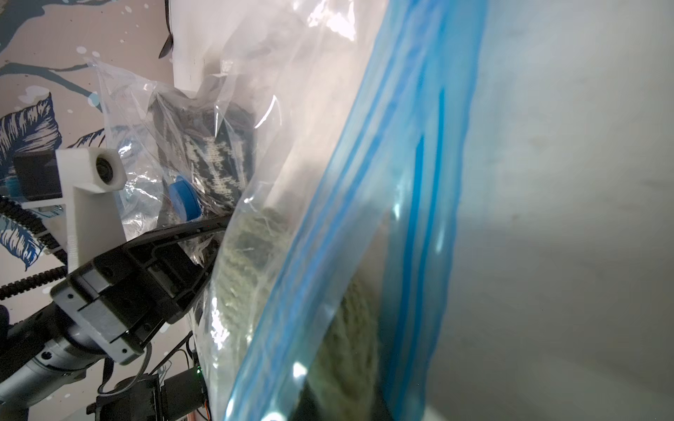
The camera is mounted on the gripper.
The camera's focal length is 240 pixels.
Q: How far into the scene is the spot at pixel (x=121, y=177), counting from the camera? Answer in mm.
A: Looks like 182 millimetres.
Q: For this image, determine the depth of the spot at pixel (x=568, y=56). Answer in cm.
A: The spot at pixel (x=568, y=56) sits about 5.0 centimetres away.
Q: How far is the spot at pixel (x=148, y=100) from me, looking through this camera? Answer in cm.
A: That's 21.6 centimetres.
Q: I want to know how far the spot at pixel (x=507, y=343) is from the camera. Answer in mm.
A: Roughly 65 millimetres from the viewpoint.
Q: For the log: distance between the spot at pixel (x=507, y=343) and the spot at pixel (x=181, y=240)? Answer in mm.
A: It comes to 192 millimetres.
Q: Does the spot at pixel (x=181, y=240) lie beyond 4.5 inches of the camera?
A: yep
